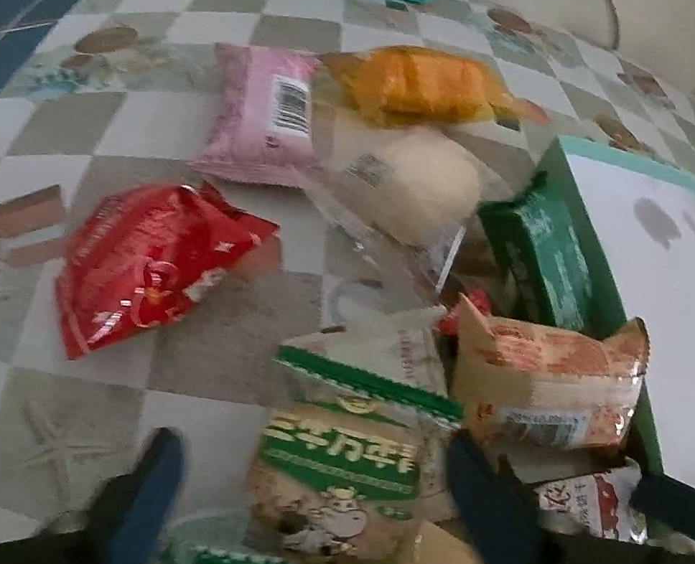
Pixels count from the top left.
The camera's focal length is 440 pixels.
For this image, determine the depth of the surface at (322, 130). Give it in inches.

9.5 inches

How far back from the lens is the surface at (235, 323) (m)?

0.175 metres

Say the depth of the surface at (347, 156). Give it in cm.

23.5 centimetres

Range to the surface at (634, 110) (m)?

0.361 metres

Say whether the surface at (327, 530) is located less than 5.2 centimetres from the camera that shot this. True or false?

false

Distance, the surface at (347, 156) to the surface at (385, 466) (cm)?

17.0 centimetres

